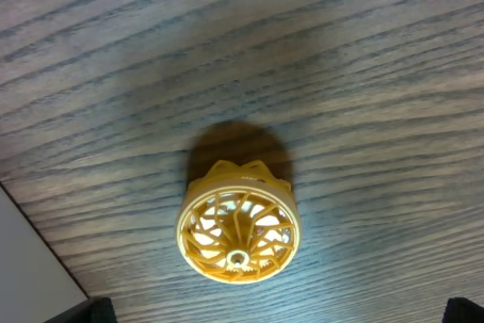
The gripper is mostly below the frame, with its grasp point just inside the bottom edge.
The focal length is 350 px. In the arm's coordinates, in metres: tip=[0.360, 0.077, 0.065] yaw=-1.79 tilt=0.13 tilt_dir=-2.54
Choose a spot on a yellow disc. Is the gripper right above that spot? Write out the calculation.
Yellow disc: pixel (239, 225)
Going straight down, the gripper lands at: (262, 222)
Gap right in the image ~ -0.009 m
Gap up in the image ~ 0.000 m
Image right, in the arm's axes = (cos(yaw), sin(yaw)) = (cos(-1.79), sin(-1.79)) = (-0.217, -0.976)
Image up, in the arm's axes = (-sin(yaw), cos(yaw)) = (0.976, -0.217)
Move = gap right * image right + gap up * image up = -0.009 * (-0.217, -0.976) + 0.000 * (0.976, -0.217) = (0.002, 0.009) m
New position = tip + move = (0.360, 0.077) + (0.002, 0.009) = (0.362, 0.086) m
Length of the move = sqrt(0.002**2 + 0.009**2) = 0.009 m
Lined up (within 0.02 m)? 0.009 < 0.02, so yes
